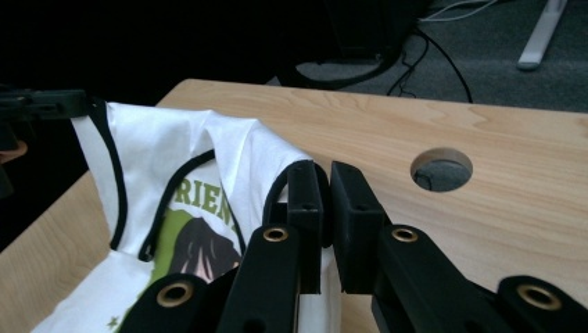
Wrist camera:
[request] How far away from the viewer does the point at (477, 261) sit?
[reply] Roughly 208 millimeters
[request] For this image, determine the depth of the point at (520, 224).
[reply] Roughly 211 millimeters
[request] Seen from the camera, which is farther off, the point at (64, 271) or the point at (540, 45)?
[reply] The point at (540, 45)
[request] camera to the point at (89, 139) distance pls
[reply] Roughly 291 millimeters
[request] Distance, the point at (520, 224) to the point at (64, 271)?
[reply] Roughly 499 millimeters
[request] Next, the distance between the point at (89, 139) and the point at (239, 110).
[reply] Roughly 220 millimeters
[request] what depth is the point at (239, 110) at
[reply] Roughly 468 millimeters
